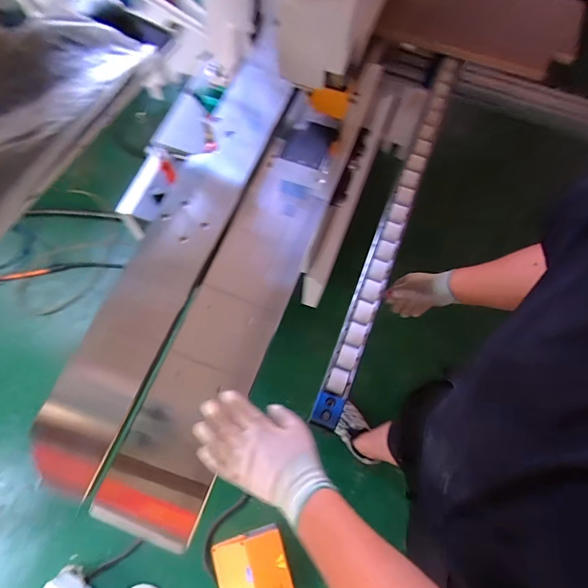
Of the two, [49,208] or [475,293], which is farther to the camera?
[49,208]

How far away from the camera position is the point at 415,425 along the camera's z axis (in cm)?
73.5

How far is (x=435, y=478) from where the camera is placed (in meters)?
0.474

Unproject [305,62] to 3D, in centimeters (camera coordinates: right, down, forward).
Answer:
(2.5, -48.7, 82.9)

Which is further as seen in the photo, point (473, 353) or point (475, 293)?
point (473, 353)

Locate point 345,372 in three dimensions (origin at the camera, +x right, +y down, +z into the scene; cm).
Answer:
(7.5, 11.6, 58.0)

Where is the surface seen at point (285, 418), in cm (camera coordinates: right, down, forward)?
(-1.1, 16.7, 52.6)

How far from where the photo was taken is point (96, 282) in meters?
1.652

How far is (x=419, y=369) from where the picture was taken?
5.181ft

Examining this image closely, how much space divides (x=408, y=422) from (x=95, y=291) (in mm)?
1383

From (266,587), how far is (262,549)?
0.092 m

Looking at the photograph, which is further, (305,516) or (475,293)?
(475,293)

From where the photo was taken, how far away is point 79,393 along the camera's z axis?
2.404m

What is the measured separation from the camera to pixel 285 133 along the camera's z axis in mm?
796

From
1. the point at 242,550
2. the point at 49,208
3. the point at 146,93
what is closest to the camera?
the point at 242,550

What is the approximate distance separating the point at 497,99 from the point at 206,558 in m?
1.607

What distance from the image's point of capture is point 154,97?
74.36 inches

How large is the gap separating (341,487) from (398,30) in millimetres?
1337

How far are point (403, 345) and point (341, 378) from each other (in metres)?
1.075

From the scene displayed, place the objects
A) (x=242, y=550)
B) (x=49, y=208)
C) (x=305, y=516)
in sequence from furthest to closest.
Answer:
1. (x=49, y=208)
2. (x=242, y=550)
3. (x=305, y=516)

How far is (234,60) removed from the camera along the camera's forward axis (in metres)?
1.158

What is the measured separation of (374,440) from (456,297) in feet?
2.313

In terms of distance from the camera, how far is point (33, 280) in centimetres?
156.8
